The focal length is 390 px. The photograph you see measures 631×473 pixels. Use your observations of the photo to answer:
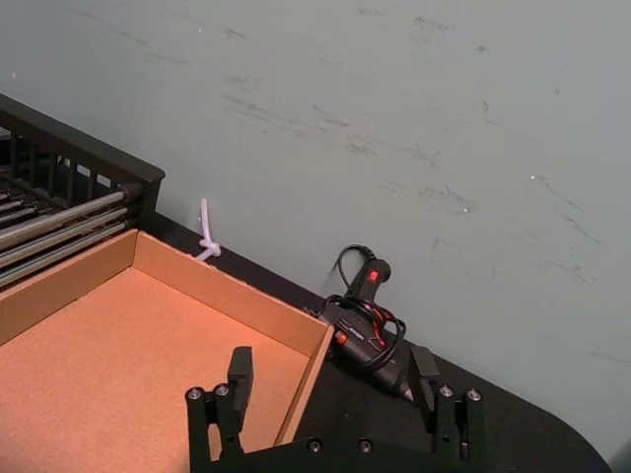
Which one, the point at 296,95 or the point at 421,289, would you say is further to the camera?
the point at 421,289

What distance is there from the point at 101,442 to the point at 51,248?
14.1 cm

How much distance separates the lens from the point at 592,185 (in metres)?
0.33

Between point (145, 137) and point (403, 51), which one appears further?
point (145, 137)

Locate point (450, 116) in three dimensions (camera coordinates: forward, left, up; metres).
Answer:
(0.344, -0.117, 0.112)

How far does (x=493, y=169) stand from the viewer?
348mm

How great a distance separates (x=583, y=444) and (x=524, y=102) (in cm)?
32.9

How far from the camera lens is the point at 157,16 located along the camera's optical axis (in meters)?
0.40

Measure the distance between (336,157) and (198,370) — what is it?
0.759ft

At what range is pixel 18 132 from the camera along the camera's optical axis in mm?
357

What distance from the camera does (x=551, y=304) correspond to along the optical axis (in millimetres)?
373

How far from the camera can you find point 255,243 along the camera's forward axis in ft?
1.47

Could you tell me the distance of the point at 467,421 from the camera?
5.79 inches

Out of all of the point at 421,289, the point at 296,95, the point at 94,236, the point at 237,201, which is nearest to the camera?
the point at 94,236

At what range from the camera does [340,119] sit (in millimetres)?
373

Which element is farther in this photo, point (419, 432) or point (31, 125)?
point (31, 125)

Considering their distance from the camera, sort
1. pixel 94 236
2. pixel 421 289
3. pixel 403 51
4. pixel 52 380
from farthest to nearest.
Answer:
pixel 421 289, pixel 403 51, pixel 94 236, pixel 52 380

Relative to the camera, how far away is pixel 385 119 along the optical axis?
361 millimetres

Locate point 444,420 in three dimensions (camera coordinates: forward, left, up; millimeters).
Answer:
(148, -48, -68)

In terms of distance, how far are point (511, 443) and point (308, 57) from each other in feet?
1.30

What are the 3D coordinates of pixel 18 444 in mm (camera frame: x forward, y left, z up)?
(209, 162, -110)

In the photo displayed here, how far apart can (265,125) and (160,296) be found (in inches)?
7.73

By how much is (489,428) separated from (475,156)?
24.7cm
